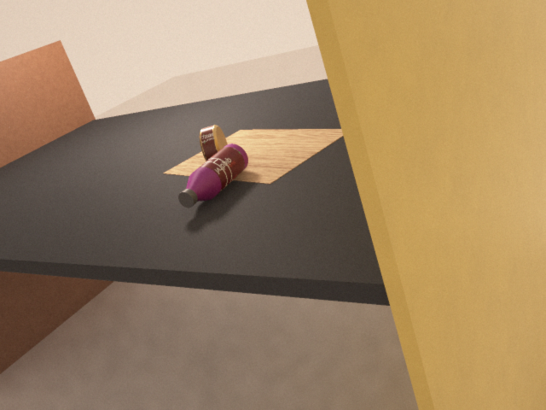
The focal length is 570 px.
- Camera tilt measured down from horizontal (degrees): 22°
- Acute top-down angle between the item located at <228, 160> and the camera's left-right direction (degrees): 63°
